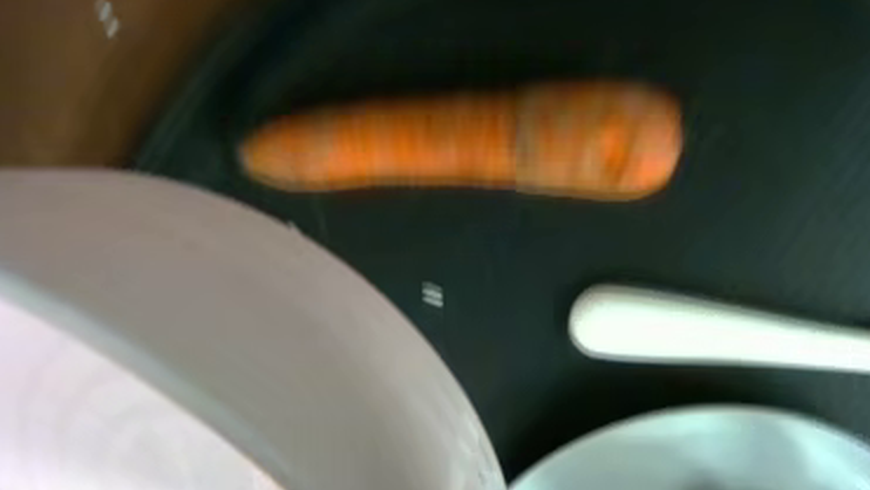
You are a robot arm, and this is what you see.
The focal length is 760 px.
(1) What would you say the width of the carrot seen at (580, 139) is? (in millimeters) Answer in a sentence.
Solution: The carrot seen at (580, 139) measures 26 mm across.
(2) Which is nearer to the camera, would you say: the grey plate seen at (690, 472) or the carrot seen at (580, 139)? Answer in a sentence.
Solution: Depth-wise, of the grey plate seen at (690, 472) and the carrot seen at (580, 139), the nearer is the carrot.
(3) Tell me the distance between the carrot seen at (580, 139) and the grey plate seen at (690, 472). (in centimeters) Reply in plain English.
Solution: Straight-line distance, the carrot seen at (580, 139) to the grey plate seen at (690, 472): 11.8 cm.
